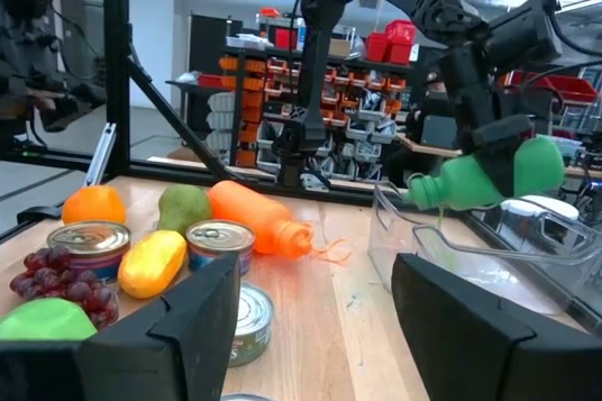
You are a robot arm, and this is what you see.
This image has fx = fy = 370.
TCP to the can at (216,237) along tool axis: 12.0 in.
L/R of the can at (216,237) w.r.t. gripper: Left.
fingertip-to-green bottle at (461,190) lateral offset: 7.9 in right.
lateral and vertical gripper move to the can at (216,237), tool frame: 3.4 in left and 5.4 in down.
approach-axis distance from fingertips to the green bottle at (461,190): 12.1 in.
